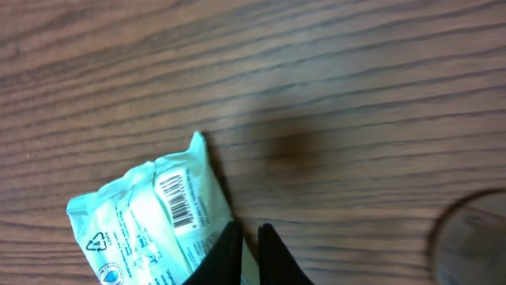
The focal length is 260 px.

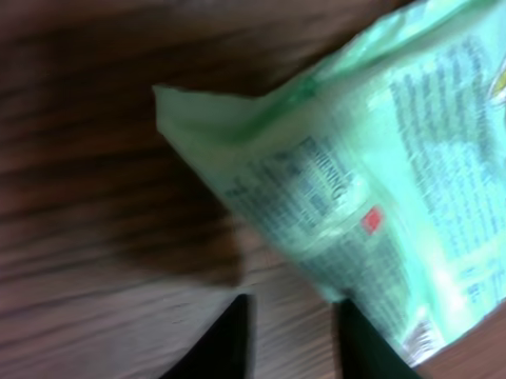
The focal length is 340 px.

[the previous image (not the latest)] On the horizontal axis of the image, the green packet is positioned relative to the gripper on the left.
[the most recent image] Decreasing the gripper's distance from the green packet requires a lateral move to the right.
